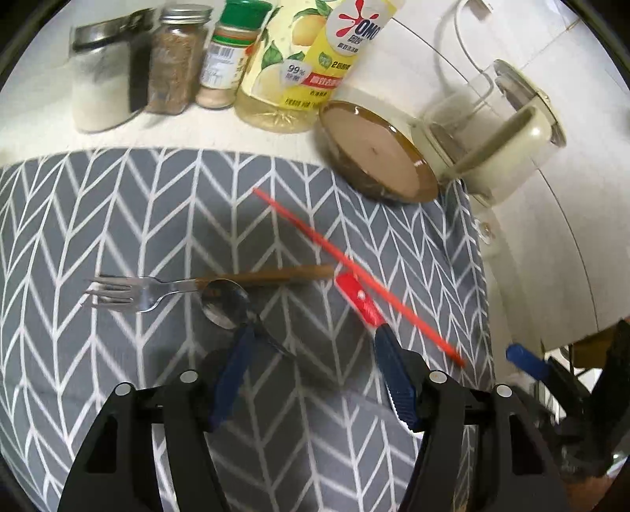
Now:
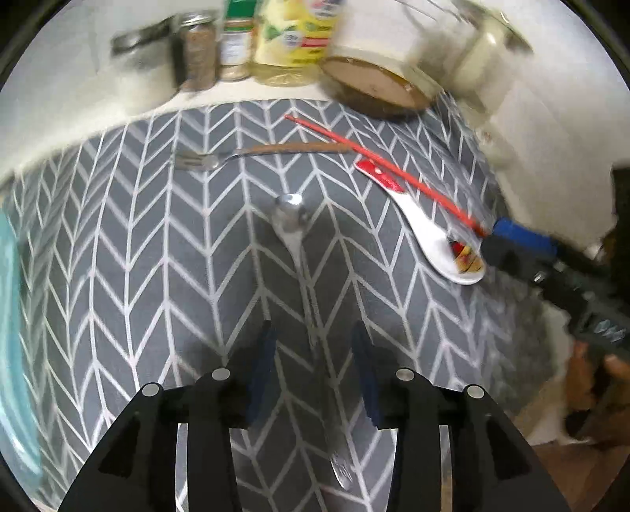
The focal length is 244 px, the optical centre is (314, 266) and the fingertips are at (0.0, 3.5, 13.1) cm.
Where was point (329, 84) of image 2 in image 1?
[325, 139]
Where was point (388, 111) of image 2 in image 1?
[387, 196]
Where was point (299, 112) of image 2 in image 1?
[279, 181]
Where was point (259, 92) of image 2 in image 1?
[237, 132]
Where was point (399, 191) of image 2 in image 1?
[380, 321]
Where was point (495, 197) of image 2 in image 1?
[478, 305]
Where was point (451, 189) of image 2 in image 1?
[436, 303]
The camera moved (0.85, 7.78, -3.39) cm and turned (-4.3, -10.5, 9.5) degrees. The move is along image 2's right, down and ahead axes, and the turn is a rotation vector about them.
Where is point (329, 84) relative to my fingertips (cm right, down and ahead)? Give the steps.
In image 1: (325, 139)
Lens distortion: too large to triangulate
Depth by eye ≈ 21.5 cm
Right of the camera ≈ 1.7 cm
Down from the camera ≈ -20.3 cm
From the fingertips = (right, down, depth) - fingertips = (1.7, -20.3, 21.5) - (0.0, 3.5, 13.1) = (1.7, -23.8, 8.4) cm
Between the fingers? no
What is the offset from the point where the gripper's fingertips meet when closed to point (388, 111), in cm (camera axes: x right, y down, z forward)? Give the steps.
In image 1: (387, 196)
Lens distortion: too large to triangulate
Depth by eye ≈ 21.6 cm
Right of the camera ≈ 8.0 cm
Down from the camera ≈ -16.8 cm
From the fingertips = (right, down, depth) - fingertips = (8.0, -16.8, 21.6) - (0.0, 3.5, 13.1) = (8.0, -20.3, 8.5) cm
Between the fingers? no
